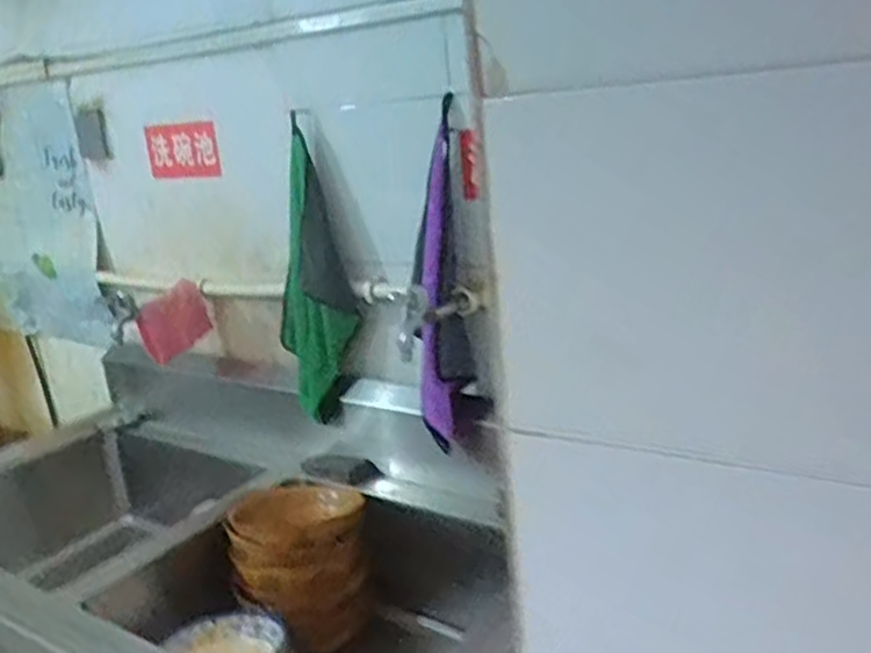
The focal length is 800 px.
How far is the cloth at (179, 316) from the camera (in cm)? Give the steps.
Edges: (142, 343), (205, 300)
Actual size ≈ 14.0 cm
Size in the image = √((205 − 142)² + (343 − 300)²) = 76 px
Depth = focal length × actual size / size in the image = 800 × 14.0 / 76 = 147.4 cm
